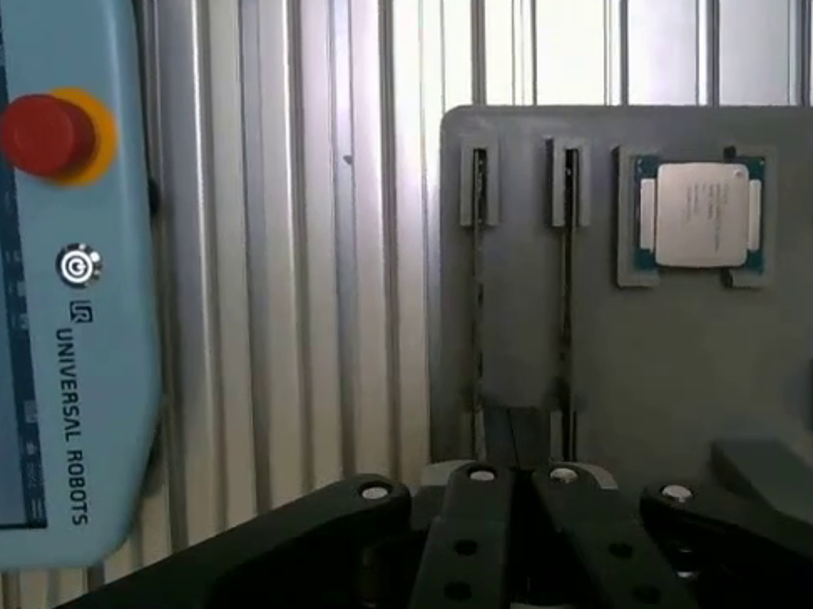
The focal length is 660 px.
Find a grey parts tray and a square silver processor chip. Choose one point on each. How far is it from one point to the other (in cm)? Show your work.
Grey parts tray: at (688, 362), depth ~ 28.3 cm
Square silver processor chip: at (700, 198), depth ~ 26.6 cm
Difference across the image ~ 7.0 cm
Depth difference = 28.3 - 26.6 = 1.7 cm
Straight-line distance = sqrt(difference across the image**2 + depth difference**2) = sqrt(7.0**2 + 1.7**2) = 7.2 cm
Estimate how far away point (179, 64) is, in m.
0.290
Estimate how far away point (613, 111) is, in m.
0.280
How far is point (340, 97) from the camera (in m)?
0.291
